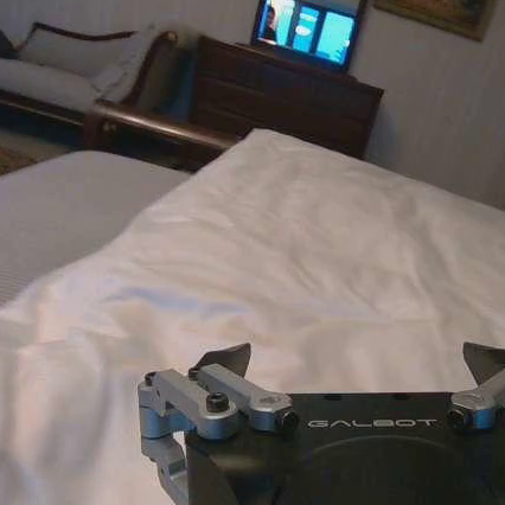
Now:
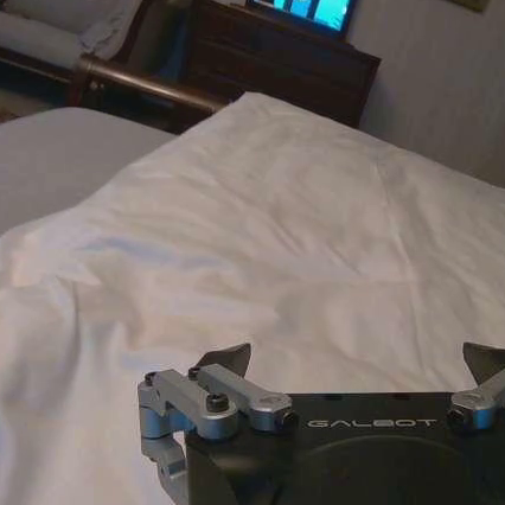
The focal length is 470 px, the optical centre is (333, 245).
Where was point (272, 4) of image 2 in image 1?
[275, 41]
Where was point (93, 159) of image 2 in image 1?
[108, 202]
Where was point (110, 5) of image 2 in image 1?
[121, 49]
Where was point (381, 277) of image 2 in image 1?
[400, 315]
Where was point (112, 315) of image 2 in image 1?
[139, 368]
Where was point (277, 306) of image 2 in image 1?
[301, 350]
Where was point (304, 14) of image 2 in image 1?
[306, 50]
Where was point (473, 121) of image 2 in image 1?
[478, 146]
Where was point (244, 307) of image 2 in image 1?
[268, 353]
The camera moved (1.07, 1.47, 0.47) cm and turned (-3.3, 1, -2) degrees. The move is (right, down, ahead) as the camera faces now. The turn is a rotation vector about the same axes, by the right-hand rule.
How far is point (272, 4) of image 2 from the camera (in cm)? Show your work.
Same point in image 1: (275, 41)
Lens distortion: small
Corrected for the turn = (275, 41) rotated by (3.3, -1, 2) degrees = (273, 5)
Disparity in x = 273 − 272 = 1 px, too small to triangulate
Depth by eye ≈ 311.6 cm
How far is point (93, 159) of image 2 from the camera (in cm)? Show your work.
Same point in image 1: (108, 202)
Lens distortion: small
Corrected for the turn = (108, 202) rotated by (3.3, -1, 2) degrees = (98, 166)
Disparity in y = 166 − 159 = 7 px, too small to triangulate
Depth by eye ≈ 108.4 cm
